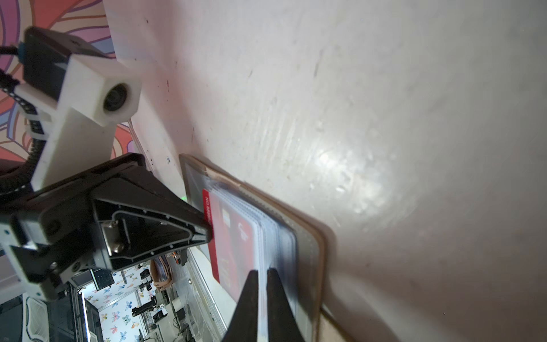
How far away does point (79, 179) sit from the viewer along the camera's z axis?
13.1 centimetres

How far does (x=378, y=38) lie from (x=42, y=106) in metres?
0.161

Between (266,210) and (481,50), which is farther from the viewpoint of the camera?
(266,210)

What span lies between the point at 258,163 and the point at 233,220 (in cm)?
4.2

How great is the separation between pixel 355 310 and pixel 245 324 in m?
0.040

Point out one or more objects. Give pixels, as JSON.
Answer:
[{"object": "clear sleeves", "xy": [275, 236]}]

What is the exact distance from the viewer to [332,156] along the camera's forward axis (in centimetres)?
6.1

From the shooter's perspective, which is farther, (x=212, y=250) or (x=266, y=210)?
(x=212, y=250)

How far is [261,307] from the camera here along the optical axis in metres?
0.107

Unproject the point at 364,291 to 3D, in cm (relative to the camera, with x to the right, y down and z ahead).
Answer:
(3.4, 3.8, 6.4)

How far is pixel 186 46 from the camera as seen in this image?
0.120 m

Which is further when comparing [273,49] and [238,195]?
[238,195]

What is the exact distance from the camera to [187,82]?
0.445 feet

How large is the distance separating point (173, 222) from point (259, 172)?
8.6cm

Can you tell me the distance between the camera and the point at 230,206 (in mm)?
115

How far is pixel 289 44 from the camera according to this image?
0.200 feet

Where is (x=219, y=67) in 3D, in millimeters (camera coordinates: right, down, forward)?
(-22, -48, 95)

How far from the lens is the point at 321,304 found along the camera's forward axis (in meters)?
0.084
